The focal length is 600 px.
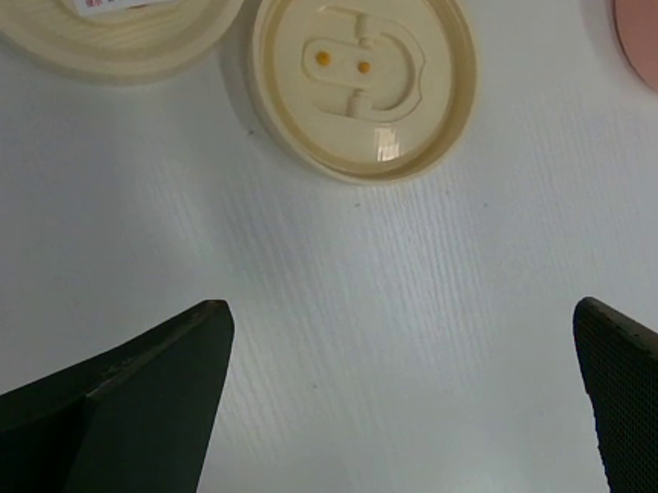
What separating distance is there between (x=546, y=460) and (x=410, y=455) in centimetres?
9.5

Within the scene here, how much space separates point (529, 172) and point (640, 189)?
8.8cm

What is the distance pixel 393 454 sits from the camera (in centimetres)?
31.7

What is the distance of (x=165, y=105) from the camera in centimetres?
26.8

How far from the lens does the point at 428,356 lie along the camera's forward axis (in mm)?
319

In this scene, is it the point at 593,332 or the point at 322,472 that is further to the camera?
the point at 322,472

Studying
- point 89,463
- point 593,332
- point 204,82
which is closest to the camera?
point 89,463

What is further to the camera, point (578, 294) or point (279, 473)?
point (578, 294)

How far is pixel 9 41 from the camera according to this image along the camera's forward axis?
0.246 m

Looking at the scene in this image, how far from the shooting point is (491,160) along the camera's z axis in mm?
323

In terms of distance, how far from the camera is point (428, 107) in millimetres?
301

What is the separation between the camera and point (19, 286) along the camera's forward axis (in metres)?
0.256

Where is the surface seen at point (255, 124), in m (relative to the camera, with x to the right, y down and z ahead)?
(-0.034, -0.057, 0.281)

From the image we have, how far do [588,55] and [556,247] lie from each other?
4.60 inches

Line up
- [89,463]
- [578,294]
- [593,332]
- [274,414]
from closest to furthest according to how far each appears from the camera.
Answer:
[89,463]
[593,332]
[274,414]
[578,294]

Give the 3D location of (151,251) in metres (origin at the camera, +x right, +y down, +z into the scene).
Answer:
(-0.077, 0.002, 0.271)

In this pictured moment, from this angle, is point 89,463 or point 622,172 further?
point 622,172

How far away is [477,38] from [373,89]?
0.071 meters

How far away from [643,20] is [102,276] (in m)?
0.316

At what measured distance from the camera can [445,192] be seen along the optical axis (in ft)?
1.035

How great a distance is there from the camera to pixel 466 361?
0.328 meters

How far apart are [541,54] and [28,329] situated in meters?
0.293

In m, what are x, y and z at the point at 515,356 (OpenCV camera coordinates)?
(0.109, 0.065, 0.338)
